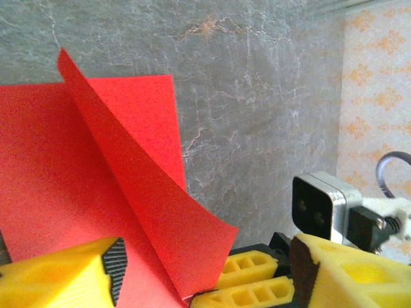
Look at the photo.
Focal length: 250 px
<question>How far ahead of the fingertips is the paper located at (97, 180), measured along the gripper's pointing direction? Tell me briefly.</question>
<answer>2.7 centimeters ahead.</answer>
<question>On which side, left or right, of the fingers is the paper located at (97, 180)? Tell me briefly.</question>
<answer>The paper located at (97, 180)? left.</answer>
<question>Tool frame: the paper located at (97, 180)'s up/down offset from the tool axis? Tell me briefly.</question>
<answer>Move 1.2 centimeters up.</answer>
